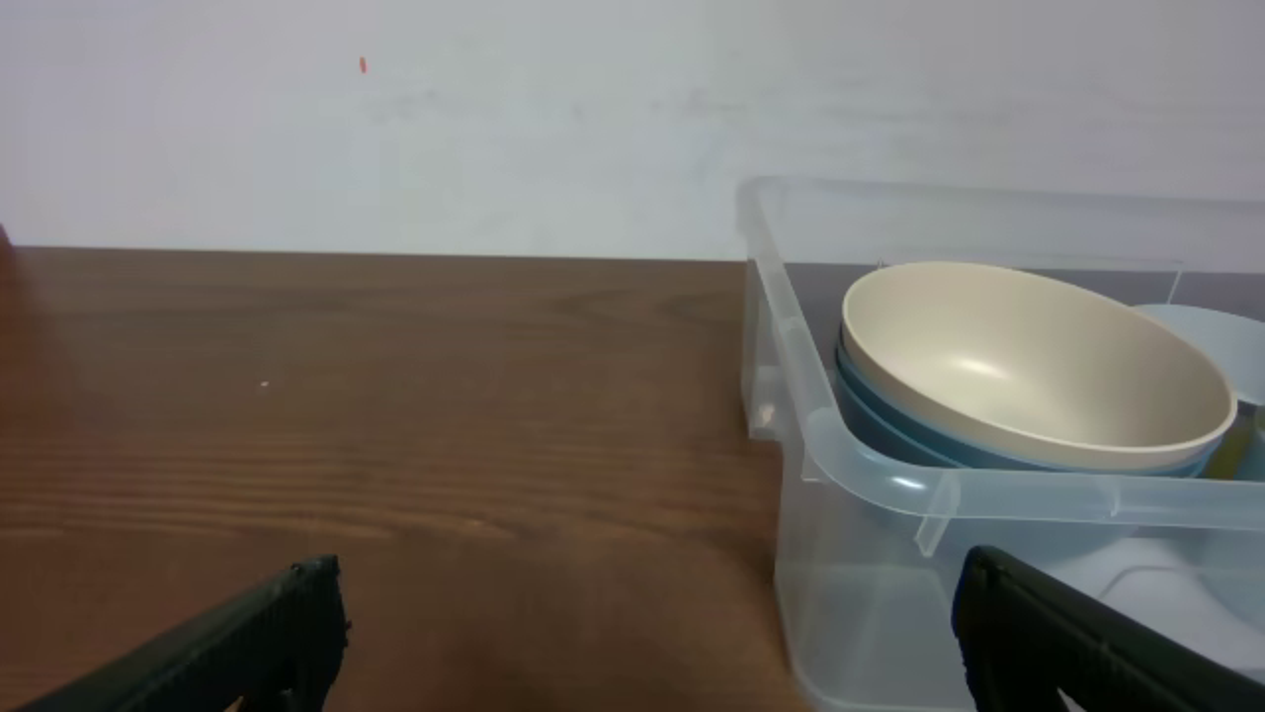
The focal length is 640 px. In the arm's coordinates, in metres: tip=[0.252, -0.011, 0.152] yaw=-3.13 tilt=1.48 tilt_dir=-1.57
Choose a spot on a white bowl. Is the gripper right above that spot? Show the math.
White bowl: at (1003, 353)
Going straight down, the gripper lands: below the image
Gap right in the image: about 0.219 m
Gap up in the image: about 0.252 m
Image right, in the arm's axes = (cos(yaw), sin(yaw)) = (cos(-3.13), sin(-3.13)) = (-1.000, -0.012)
Image up, in the arm's axes = (-sin(yaw), cos(yaw)) = (0.012, -1.000)
Move = gap right * image right + gap up * image up = 0.219 * (-1.000, -0.012) + 0.252 * (0.012, -1.000) = (-0.216, -0.255) m
New position = tip + move = (0.252, -0.011) + (-0.216, -0.255) = (0.036, -0.266) m
Distance to move = sqrt((-0.216)^2 + (-0.255)^2) = 0.334 m
Lined up (within 0.02 m)? 0.334 >= 0.02, so no
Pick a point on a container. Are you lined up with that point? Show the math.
Container: at (1117, 525)
Going straight down, the gripper lands: below the image
Gap right in the image: about 0.141 m
Gap up in the image: about 0.065 m
Image right, in the arm's axes = (cos(yaw), sin(yaw)) = (cos(-3.13), sin(-3.13)) = (-1.000, -0.012)
Image up, in the arm's axes = (-sin(yaw), cos(yaw)) = (0.012, -1.000)
Move = gap right * image right + gap up * image up = 0.141 * (-1.000, -0.012) + 0.065 * (0.012, -1.000) = (-0.140, -0.067) m
New position = tip + move = (0.252, -0.011) + (-0.140, -0.067) = (0.112, -0.078) m
Distance to move = sqrt((-0.140)^2 + (-0.067)^2) = 0.155 m
Lined up (within 0.02 m)? 0.155 >= 0.02, so no
